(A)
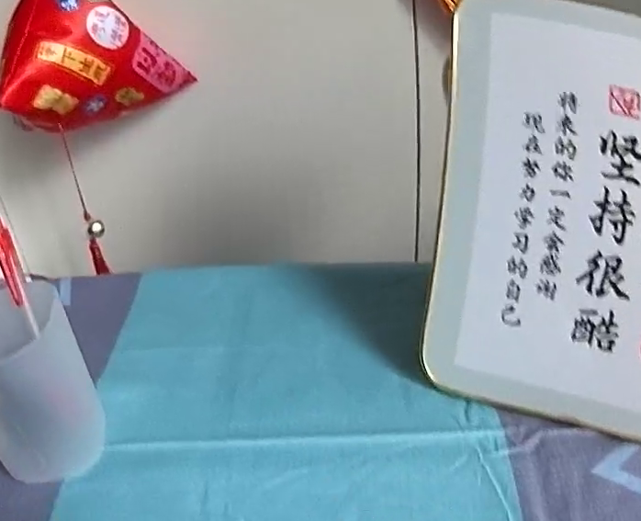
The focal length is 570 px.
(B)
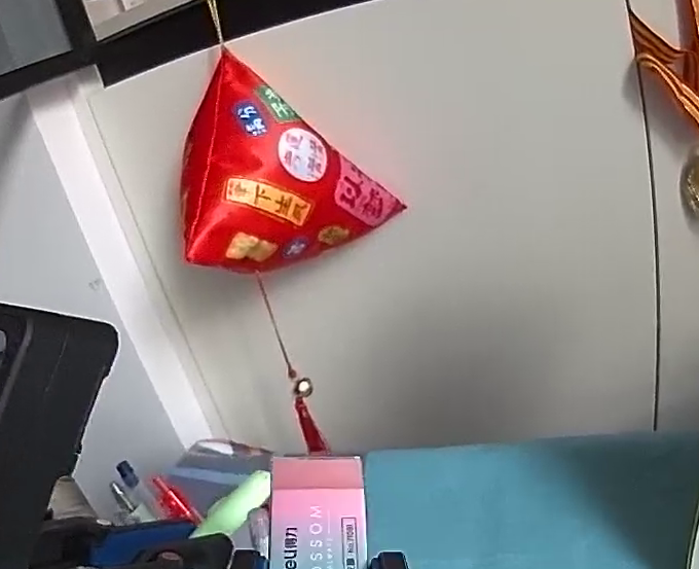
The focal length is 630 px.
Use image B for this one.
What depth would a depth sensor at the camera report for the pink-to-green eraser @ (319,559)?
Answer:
113 millimetres.
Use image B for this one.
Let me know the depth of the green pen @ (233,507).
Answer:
It's 264 millimetres away.
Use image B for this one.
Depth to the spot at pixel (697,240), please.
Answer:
520 millimetres.
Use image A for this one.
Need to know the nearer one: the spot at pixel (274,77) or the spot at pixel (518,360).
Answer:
The spot at pixel (518,360) is closer.
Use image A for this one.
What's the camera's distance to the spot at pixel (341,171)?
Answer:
I'd say 627 millimetres.
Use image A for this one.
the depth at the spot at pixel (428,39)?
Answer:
The spot at pixel (428,39) sits about 543 millimetres away.
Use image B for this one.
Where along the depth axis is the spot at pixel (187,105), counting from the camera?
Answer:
Its depth is about 585 millimetres.
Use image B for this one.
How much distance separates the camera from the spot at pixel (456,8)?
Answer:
Close to 491 millimetres.
